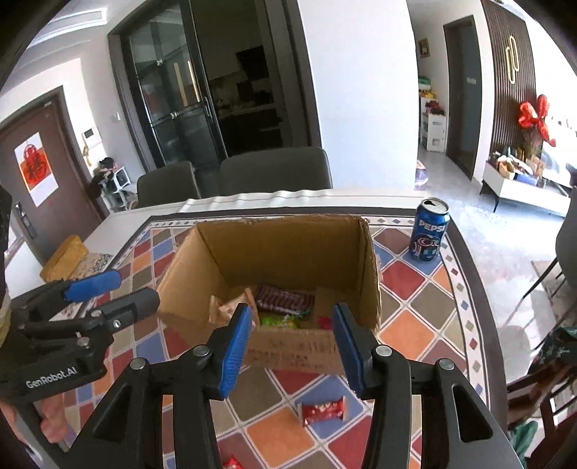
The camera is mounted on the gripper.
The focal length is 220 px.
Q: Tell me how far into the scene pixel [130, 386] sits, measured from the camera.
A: 0.051m.
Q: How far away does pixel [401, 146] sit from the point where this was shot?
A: 1.117m.
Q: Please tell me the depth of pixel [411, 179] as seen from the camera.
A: 1.243m.
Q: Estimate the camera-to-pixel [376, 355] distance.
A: 0.072m.
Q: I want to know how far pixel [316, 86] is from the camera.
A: 0.980m.
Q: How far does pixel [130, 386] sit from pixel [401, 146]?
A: 1.443m.
